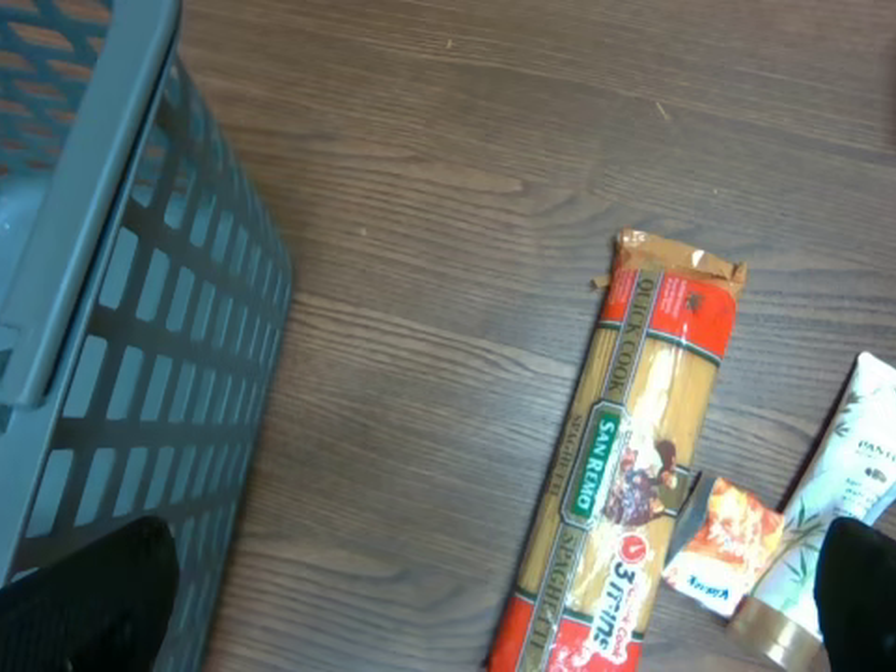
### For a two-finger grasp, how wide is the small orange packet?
2.2 inches

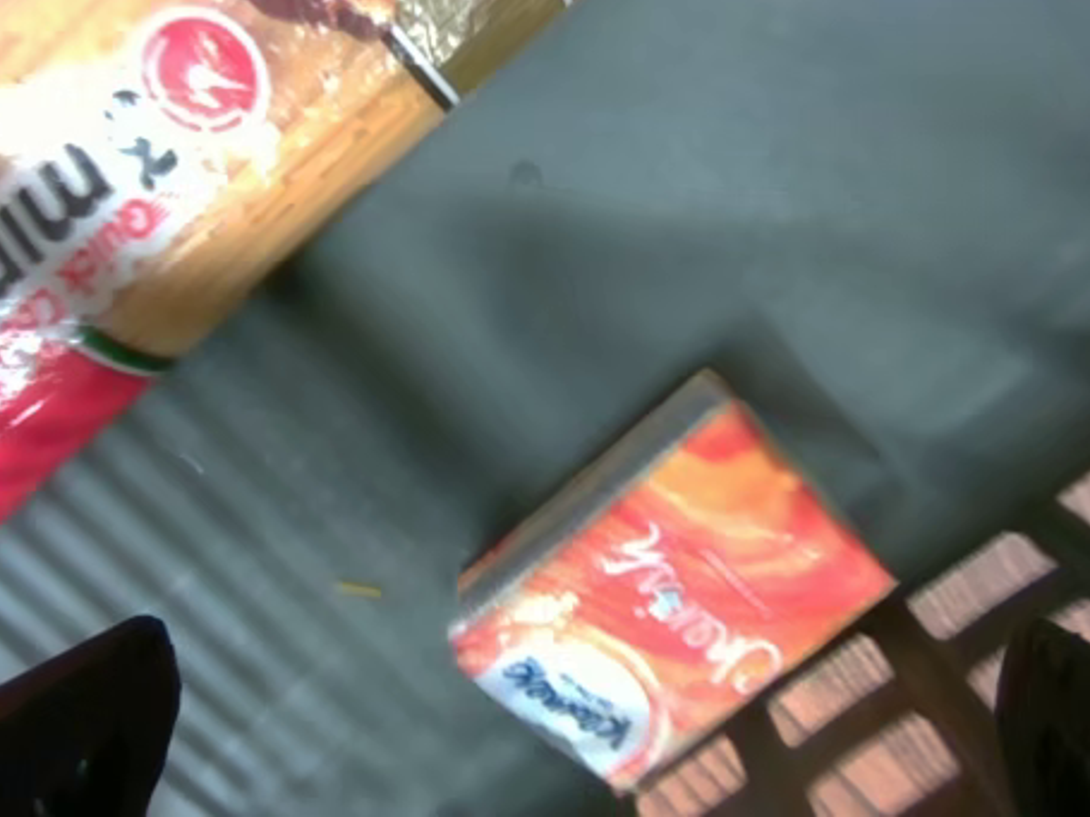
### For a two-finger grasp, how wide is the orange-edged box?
3.0 inches

